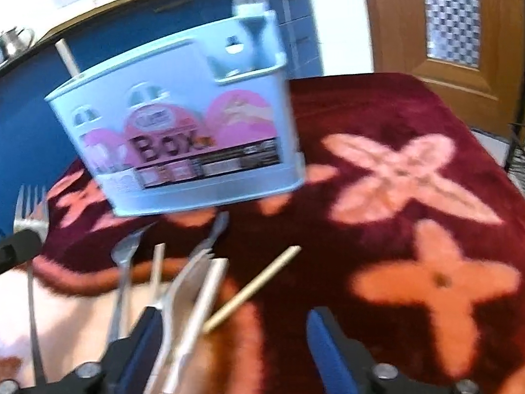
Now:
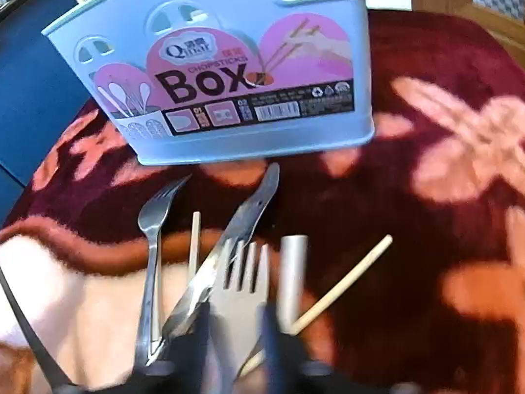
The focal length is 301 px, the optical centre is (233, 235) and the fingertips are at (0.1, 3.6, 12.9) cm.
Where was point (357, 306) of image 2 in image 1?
[279, 306]
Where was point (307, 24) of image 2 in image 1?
[238, 98]
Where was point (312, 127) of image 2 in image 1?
[249, 178]
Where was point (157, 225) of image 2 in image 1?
[128, 257]
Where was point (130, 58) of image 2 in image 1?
[111, 125]
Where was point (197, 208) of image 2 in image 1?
[160, 241]
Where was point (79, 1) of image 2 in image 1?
[72, 73]
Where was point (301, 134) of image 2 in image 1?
[242, 185]
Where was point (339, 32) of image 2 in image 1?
[262, 101]
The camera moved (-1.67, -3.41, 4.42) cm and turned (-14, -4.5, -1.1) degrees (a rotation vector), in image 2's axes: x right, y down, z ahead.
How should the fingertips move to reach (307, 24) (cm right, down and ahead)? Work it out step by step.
Same point in image 1: (238, 98)
Lens distortion: too large to triangulate
Depth by eye ≈ 11.8 cm
Right of the camera ≈ 3.7 cm
Down from the camera ≈ -10.4 cm
Offset = (right, down, depth) - fingertips = (3.7, -10.4, 11.8) - (0.1, 3.6, 12.9) = (3.6, -14.0, -1.1) cm
Would the fingertips close on that exact spot? no
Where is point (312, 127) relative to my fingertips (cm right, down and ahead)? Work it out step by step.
Same point in image 1: (249, 178)
Lens distortion: too large to triangulate
Depth by eye ≈ 17.7 cm
Right of the camera ≈ 5.0 cm
Down from the camera ≈ -6.9 cm
Offset = (right, down, depth) - fingertips = (5.0, -6.9, 17.7) - (0.1, 3.6, 12.9) = (4.9, -10.5, 4.8) cm
Would the fingertips close on that exact spot? no
